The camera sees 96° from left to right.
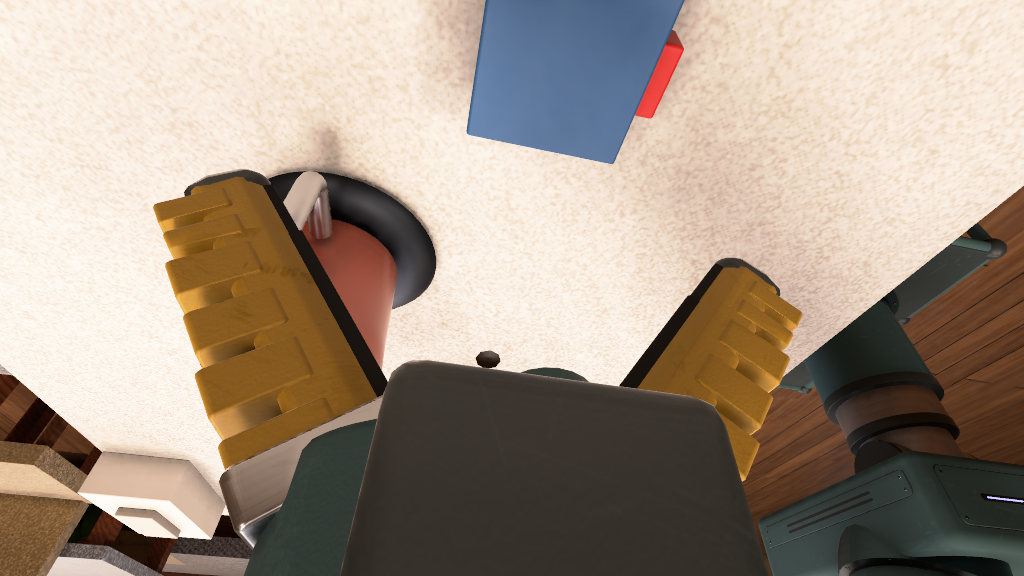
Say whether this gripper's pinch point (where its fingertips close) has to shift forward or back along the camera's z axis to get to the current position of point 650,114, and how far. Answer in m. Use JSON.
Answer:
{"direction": "forward", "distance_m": 0.131}

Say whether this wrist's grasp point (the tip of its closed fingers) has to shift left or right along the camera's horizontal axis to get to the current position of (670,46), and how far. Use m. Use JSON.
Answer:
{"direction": "right", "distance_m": 0.083}

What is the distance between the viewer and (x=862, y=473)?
0.583 m

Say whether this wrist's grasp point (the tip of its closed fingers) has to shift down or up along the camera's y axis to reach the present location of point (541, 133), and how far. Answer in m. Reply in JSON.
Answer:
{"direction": "up", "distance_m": 0.080}

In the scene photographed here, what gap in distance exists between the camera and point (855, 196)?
35.8 centimetres

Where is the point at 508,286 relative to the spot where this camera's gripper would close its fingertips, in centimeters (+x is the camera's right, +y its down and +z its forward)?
(0.0, 0.7, 31.9)

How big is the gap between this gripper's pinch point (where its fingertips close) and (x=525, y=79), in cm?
15.2

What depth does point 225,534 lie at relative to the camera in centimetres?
278.3

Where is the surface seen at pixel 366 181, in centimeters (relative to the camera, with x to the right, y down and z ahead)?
(-11.3, -8.3, 36.3)

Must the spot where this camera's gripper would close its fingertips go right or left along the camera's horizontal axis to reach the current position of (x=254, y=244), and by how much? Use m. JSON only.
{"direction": "left", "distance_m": 0.048}

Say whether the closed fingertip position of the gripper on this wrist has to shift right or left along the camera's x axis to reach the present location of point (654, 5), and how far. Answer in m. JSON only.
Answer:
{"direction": "right", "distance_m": 0.070}

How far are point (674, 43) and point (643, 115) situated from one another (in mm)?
38

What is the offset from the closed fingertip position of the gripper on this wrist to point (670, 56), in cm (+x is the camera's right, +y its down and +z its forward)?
(8.4, -10.9, 10.7)

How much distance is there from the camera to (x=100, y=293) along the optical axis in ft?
1.569

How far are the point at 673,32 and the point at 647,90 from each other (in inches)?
1.24

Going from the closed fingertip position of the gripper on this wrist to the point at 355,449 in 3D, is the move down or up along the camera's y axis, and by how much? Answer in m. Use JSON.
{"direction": "down", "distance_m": 0.030}

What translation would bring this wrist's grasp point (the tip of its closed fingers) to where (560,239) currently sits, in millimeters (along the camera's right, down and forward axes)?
(45, -33, 271)

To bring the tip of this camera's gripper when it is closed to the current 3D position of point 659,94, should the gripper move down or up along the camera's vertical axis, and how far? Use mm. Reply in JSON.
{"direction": "up", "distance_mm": 96}

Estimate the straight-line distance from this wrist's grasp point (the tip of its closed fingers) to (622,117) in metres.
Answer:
0.167
